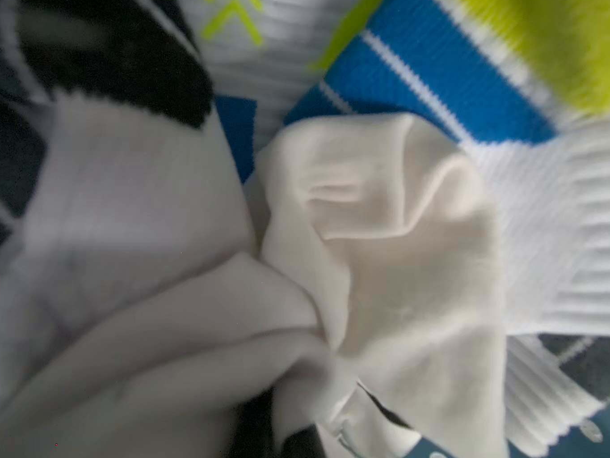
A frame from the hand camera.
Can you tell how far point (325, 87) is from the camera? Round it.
The camera is 3 inches from point (325, 87).
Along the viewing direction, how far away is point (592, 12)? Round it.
The camera is 2 inches from point (592, 12).
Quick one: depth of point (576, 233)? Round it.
3 inches.
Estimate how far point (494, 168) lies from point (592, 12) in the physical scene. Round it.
1 inch or so.
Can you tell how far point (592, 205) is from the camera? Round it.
About 3 inches.
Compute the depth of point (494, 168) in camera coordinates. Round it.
Roughly 3 inches.
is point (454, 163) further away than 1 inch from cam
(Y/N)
Y.
